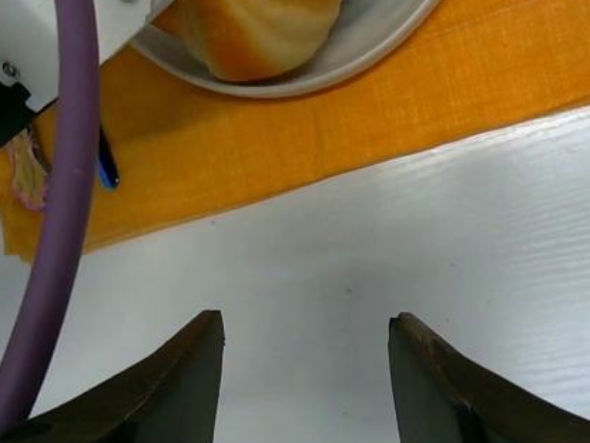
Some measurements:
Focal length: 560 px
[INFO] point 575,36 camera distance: 0.224m
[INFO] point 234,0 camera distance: 0.205m
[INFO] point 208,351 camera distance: 0.125m
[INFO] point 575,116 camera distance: 0.230m
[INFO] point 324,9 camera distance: 0.211m
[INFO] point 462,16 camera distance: 0.236m
